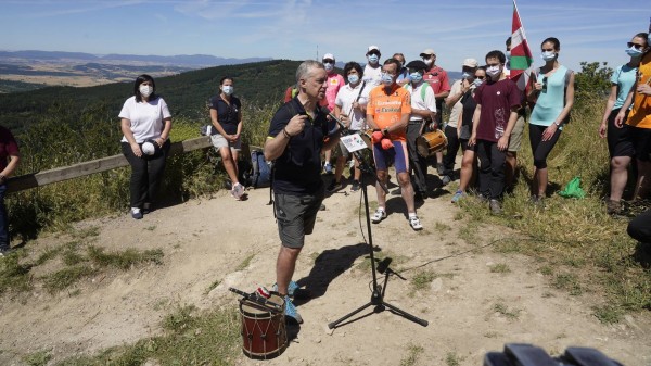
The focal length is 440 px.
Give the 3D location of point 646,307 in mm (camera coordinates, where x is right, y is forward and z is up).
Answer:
(2507, 3453, -976)

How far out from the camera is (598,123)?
8094 mm

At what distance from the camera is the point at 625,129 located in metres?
5.09

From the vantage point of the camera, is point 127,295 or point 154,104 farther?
point 154,104

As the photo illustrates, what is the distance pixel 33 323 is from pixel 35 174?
211cm

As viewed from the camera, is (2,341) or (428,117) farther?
(428,117)

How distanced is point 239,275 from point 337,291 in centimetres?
121

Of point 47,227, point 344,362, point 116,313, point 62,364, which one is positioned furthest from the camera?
point 47,227

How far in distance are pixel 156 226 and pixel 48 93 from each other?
4372 centimetres

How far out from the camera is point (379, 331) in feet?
11.8

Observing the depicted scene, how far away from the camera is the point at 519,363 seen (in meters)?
1.02

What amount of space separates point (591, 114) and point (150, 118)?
27.4 ft

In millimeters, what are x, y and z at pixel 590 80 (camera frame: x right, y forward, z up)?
(7236, 12047, 2782)

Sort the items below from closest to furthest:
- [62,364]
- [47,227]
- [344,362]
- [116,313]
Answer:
[344,362]
[62,364]
[116,313]
[47,227]

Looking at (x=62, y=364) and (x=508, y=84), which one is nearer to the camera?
(x=62, y=364)

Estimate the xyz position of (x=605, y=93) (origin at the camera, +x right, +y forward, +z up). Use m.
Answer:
(6.55, 10.31, 2.08)

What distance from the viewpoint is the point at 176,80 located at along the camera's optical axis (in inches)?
2067

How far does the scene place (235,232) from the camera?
6.04 meters

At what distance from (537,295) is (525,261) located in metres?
0.66

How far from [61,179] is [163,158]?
1.38 meters

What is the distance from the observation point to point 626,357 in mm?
2963

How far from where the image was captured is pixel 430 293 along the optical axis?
4039mm

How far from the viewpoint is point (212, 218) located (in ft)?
21.5
